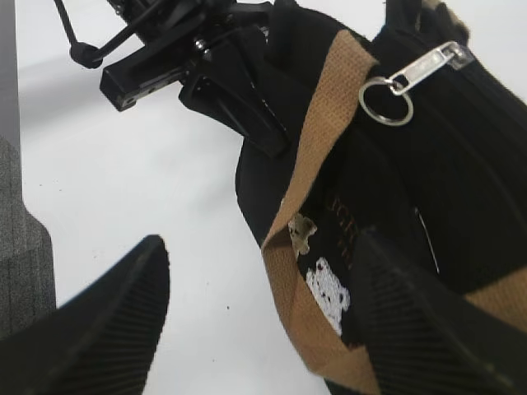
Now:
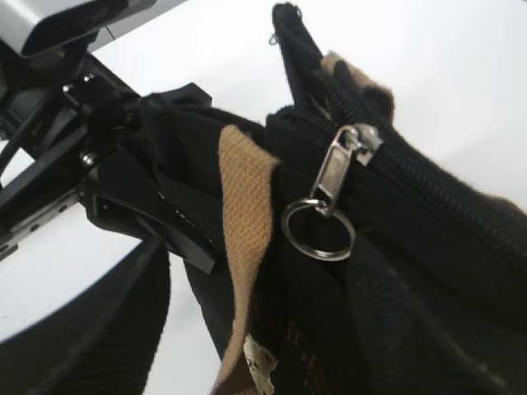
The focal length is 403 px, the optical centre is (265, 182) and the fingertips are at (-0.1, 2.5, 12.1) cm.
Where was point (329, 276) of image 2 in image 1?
[385, 160]
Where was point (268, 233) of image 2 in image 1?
[350, 117]
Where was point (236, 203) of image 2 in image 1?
[327, 92]
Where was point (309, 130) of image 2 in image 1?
[411, 42]
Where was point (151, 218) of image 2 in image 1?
[241, 102]
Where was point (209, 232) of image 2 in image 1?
[285, 122]
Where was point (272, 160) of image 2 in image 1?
[374, 60]
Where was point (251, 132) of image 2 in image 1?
[360, 38]
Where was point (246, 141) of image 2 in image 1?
[356, 43]
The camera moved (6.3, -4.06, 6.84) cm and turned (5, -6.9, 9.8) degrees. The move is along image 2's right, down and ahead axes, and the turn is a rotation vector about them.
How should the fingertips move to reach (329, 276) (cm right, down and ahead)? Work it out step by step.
Same point in image 1: (385, 160)
Lens distortion: small
With the camera's turn undone = (385, 160) rotated by (-5, 6.9, -9.8) degrees = (437, 170)
Shift in x = 437 - 329 = 108 px
Pixels from centre = 437 - 265 = 172 px
Depth = (focal length * move right - pixels from centre * move ahead) / shift = (403 * 6.3 - 172 * 6.84) / 108 = (2538.9 - 1176.48) / 108 = 1362.42 / 108 = 12.6 cm
Right of the camera = (x - centre x) * depth / focal length = (329 - 265) * 12.6 / 403 = 2.0 cm
Down from the camera = (y - centre y) * depth / focal length = (276 - 182) * 12.6 / 403 = 2.9 cm
Offset = (right, down, depth) - fingertips = (2.0, 2.9, 12.6) - (-0.1, 2.5, 12.1) = (2.1, 0.4, 0.5) cm
Would closing now pinch that exact spot? maybe
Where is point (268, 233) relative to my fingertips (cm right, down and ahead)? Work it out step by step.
Same point in image 1: (350, 117)
Lens distortion: small
With the camera's turn undone = (350, 117) rotated by (-5, 6.9, -9.8) degrees = (391, 133)
Shift in x = 391 - 268 = 123 px
Pixels from centre = 391 - 265 = 126 px
Depth = (focal length * move right - pixels from centre * move ahead) / shift = (403 * 6.3 - 126 * 6.84) / 123 = (2538.9 - 861.84) / 123 = 1677.06 / 123 = 13.6 cm
Right of the camera = (x - centre x) * depth / focal length = (268 - 265) * 13.6 / 403 = 0.1 cm
Down from the camera = (y - centre y) * depth / focal length = (233 - 182) * 13.6 / 403 = 1.7 cm
Offset = (right, down, depth) - fingertips = (0.1, 1.7, 13.6) - (-0.1, 2.5, 12.1) = (0.2, -0.8, 1.5) cm
Would closing now pinch that exact spot? no
